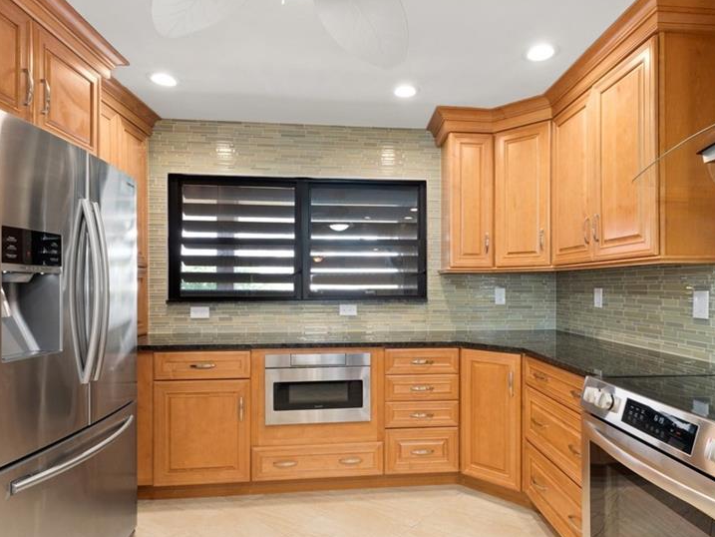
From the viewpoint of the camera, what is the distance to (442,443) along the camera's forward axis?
290cm

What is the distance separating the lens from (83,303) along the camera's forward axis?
6.35 feet

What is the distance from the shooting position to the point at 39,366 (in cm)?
171

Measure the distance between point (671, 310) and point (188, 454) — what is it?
2749 mm

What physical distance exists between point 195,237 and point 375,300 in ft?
4.42

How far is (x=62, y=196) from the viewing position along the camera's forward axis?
1842 mm

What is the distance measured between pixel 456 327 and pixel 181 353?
1858mm

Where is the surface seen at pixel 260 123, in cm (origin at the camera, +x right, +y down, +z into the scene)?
(-68, -103, 346)

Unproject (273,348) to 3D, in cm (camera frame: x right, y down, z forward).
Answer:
(-50, 49, 288)

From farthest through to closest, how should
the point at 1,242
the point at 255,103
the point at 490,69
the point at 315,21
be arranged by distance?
1. the point at 255,103
2. the point at 490,69
3. the point at 315,21
4. the point at 1,242

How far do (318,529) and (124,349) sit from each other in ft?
4.38

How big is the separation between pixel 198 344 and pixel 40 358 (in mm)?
1193

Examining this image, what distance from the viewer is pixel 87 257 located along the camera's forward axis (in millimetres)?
1959

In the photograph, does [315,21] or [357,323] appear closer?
[315,21]

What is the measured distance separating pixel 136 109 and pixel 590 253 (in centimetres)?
284

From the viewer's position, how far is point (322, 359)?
2886 millimetres

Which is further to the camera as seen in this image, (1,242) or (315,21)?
(315,21)

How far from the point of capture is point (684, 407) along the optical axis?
1224 millimetres

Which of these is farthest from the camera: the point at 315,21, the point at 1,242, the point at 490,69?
the point at 490,69

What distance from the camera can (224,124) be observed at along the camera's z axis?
11.3 ft

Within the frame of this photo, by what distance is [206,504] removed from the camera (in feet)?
9.17

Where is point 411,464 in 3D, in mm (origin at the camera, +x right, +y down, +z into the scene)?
(343, 1231, 2898)
